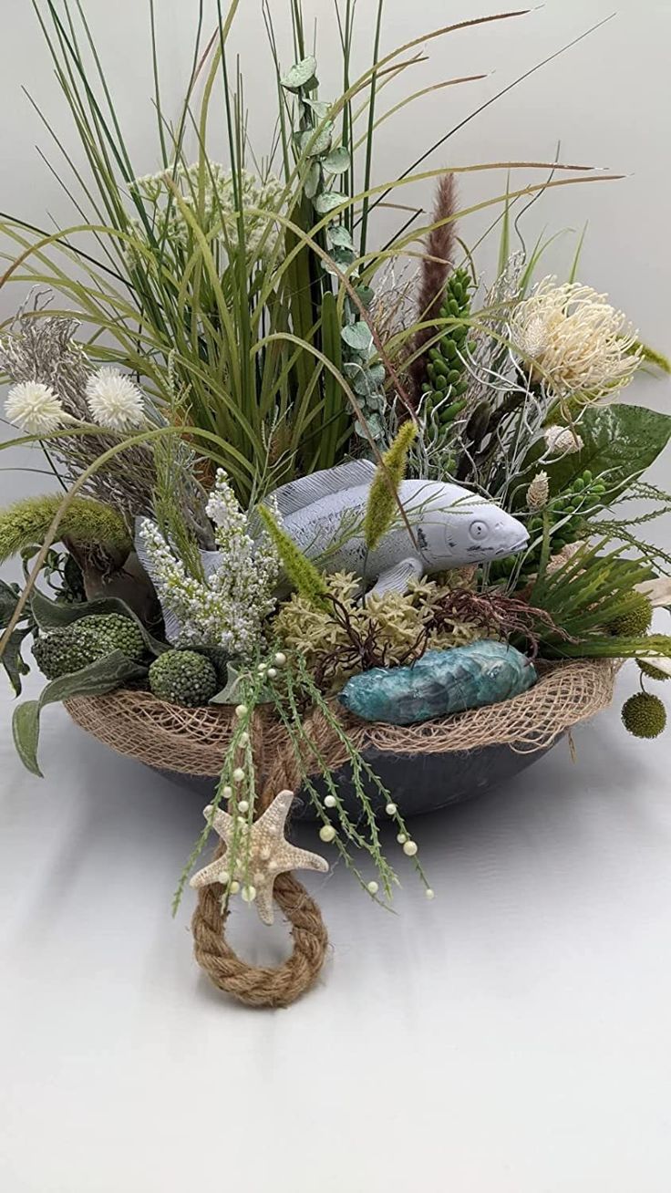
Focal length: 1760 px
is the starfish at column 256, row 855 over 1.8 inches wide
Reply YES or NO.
YES.
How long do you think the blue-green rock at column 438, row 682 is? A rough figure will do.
Around 4 inches.
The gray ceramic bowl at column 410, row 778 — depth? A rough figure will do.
Around 42 inches.
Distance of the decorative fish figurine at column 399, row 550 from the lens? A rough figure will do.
Around 44 inches.
